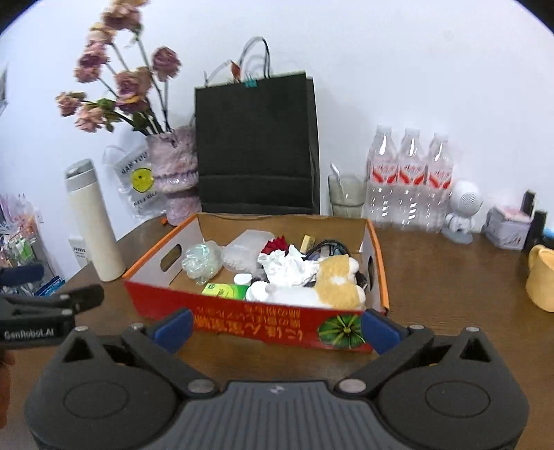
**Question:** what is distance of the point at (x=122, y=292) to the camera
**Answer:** Approximately 38.7 centimeters

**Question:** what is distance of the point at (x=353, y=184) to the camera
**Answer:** Approximately 54.0 centimeters

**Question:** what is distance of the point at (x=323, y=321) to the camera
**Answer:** Approximately 24.9 centimeters

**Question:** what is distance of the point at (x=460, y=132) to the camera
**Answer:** Approximately 41.5 centimeters

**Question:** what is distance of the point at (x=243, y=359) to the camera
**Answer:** Approximately 27.3 centimeters

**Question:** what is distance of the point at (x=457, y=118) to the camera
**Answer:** Approximately 40.2 centimeters

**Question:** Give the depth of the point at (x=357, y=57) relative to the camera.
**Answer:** Approximately 40.7 centimeters

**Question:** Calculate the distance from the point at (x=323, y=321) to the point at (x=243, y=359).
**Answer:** Approximately 10.3 centimeters

